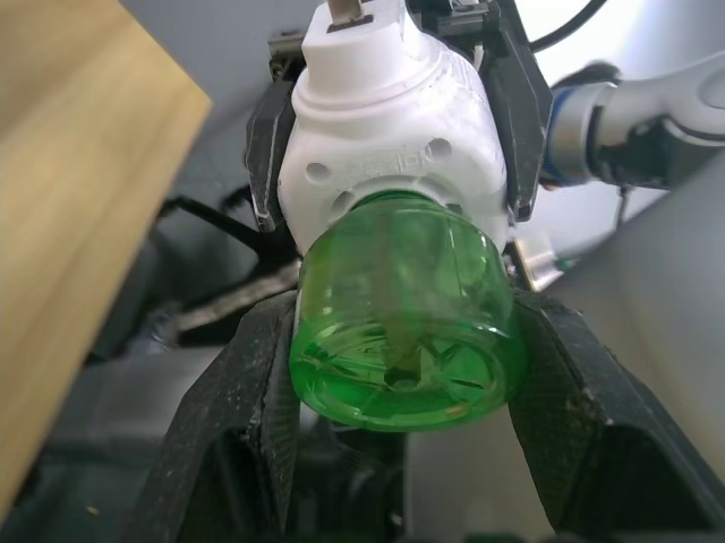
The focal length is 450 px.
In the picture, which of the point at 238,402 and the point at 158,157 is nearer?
the point at 238,402

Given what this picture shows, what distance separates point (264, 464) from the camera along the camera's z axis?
6.3 centimetres

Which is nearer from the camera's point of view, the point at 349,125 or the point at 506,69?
the point at 349,125

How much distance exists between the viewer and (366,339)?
0.072m

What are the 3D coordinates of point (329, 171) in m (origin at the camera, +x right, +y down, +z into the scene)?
(-0.007, -0.021, 0.100)

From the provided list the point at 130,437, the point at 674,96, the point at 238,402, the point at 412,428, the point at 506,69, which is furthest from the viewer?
the point at 130,437

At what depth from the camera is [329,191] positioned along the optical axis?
0.101 m

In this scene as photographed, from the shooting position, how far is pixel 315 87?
0.093 metres

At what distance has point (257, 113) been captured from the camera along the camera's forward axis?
11.9 centimetres

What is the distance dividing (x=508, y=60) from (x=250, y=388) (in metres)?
0.107

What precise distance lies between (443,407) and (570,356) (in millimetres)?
27

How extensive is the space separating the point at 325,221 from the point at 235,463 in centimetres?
6.0

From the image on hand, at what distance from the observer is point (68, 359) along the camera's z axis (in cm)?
25.5

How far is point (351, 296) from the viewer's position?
0.072 m

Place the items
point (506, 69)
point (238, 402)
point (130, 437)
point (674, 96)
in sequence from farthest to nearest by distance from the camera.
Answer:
point (130, 437) > point (674, 96) > point (506, 69) > point (238, 402)

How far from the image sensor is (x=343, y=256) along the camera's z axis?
79 mm

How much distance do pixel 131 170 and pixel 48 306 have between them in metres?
0.142

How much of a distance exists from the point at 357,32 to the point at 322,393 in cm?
6.8

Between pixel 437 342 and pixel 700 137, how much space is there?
0.812ft

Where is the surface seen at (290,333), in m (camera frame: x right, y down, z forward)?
(-0.012, 0.012, 0.081)

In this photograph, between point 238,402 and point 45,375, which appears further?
point 45,375

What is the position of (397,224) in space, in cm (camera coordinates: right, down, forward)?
(0.7, -0.8, 8.0)

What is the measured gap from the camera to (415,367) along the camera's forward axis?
0.077 m
